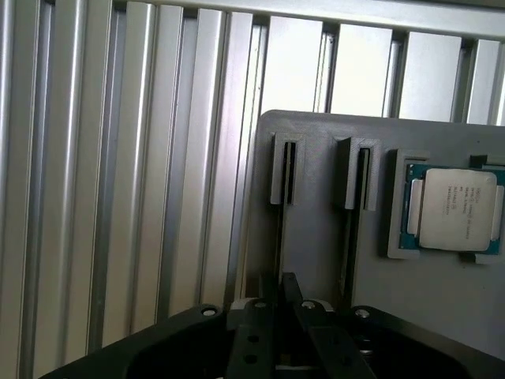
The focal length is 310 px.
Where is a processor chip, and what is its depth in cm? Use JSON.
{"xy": [458, 197], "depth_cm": 15.8}
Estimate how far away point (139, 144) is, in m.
0.178
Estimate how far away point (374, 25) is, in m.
0.174
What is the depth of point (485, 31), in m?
0.174
